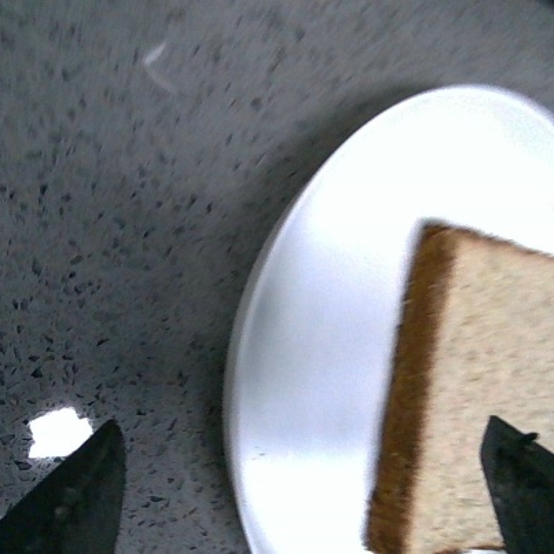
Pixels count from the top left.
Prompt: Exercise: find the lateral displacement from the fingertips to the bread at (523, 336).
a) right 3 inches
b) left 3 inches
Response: a)

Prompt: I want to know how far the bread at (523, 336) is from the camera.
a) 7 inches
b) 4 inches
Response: a)

